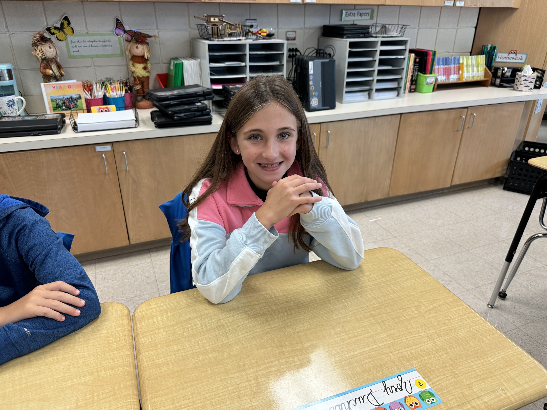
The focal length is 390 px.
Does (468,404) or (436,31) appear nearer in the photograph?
(468,404)

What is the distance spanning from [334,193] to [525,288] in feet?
4.24

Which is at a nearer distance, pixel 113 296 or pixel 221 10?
pixel 113 296

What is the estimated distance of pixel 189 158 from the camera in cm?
231

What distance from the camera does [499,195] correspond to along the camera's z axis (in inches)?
134

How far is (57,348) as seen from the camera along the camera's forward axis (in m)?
0.82

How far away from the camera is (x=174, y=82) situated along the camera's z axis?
2.53m

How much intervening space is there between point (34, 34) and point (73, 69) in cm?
26

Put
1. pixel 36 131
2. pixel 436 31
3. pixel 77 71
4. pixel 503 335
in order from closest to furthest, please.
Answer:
pixel 503 335 < pixel 36 131 < pixel 77 71 < pixel 436 31

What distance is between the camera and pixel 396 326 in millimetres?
900

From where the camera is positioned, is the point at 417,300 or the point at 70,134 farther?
the point at 70,134

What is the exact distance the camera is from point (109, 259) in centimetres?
247

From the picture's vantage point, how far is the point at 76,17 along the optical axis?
7.70ft

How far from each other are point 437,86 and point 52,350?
3.61 meters

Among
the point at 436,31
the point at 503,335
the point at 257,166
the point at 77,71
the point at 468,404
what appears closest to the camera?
the point at 468,404

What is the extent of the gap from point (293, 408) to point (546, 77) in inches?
154

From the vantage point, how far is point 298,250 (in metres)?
1.26

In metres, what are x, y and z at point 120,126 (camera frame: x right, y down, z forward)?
(-0.84, -0.43, 2.15)

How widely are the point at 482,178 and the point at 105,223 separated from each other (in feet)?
9.95

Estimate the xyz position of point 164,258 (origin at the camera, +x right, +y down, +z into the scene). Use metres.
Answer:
(-0.69, 0.34, 2.48)

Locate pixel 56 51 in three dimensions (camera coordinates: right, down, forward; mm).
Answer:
(-1271, -897, 2301)

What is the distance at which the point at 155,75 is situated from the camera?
2654 mm

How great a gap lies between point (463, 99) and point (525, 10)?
111cm
